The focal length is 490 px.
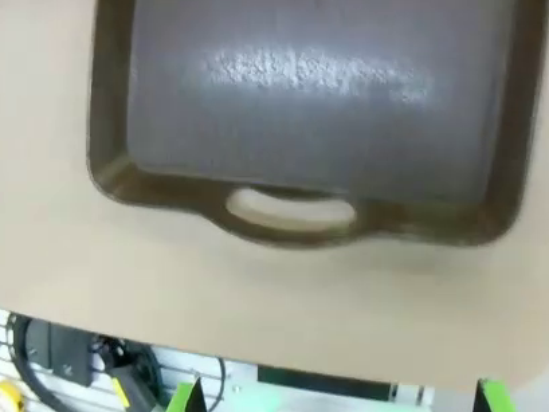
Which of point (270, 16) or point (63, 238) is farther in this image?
point (63, 238)

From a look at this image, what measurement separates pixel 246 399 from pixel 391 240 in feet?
1.05

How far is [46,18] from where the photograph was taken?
13.41 inches

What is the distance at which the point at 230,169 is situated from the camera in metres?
0.33

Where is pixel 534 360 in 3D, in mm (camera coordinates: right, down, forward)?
(195, 114, 317)

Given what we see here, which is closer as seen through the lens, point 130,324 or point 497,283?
point 497,283

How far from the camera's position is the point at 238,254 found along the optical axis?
1.148 feet

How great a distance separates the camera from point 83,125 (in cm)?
35.4

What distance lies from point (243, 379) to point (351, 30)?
40.6cm

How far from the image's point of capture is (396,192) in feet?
1.02

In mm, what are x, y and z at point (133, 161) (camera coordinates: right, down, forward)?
(-103, -33, 348)

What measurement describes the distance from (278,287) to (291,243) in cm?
6.3

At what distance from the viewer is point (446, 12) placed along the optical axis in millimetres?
276

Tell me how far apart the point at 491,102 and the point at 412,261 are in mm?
119

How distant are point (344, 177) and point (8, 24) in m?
0.30

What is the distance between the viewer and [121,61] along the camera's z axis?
324 mm

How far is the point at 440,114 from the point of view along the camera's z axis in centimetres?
29.2

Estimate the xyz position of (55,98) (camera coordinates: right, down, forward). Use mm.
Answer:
(-173, -87, 355)

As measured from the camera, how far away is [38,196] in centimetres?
38.0

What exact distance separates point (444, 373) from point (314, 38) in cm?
25.8

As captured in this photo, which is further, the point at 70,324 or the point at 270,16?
the point at 70,324
